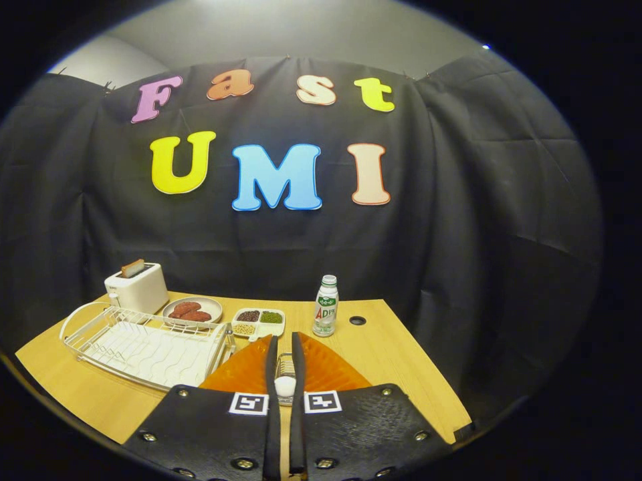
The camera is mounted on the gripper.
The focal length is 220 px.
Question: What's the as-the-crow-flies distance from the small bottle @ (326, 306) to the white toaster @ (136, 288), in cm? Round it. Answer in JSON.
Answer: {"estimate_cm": 54}

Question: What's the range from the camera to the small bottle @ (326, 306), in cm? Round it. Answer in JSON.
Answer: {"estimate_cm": 53}

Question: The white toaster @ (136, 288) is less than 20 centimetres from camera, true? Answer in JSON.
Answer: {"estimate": false}

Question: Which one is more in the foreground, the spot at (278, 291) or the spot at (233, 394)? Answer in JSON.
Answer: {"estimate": "spot at (233, 394)"}

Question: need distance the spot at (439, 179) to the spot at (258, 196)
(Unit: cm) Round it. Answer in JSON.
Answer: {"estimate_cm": 76}

